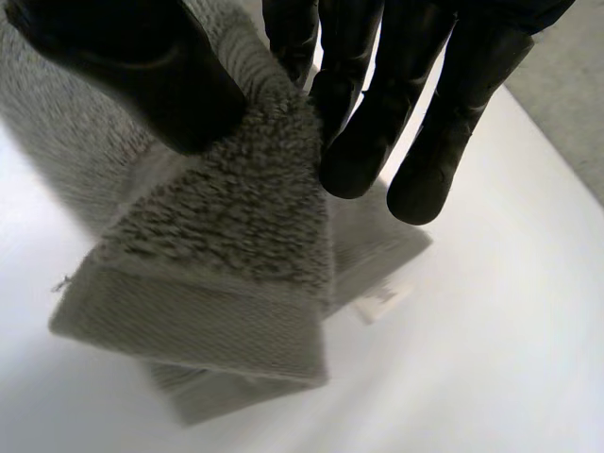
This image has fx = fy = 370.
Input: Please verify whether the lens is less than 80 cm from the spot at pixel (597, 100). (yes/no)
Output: Yes.
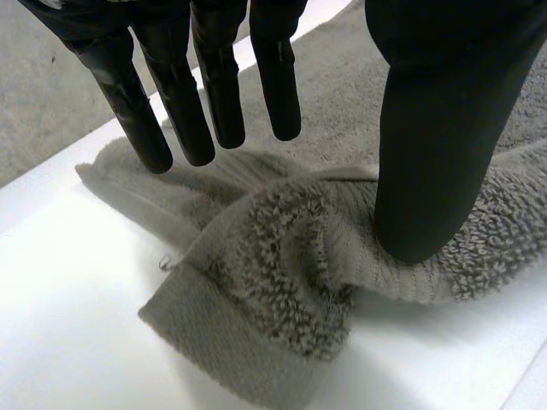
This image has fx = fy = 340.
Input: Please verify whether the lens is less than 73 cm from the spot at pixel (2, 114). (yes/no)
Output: Yes.
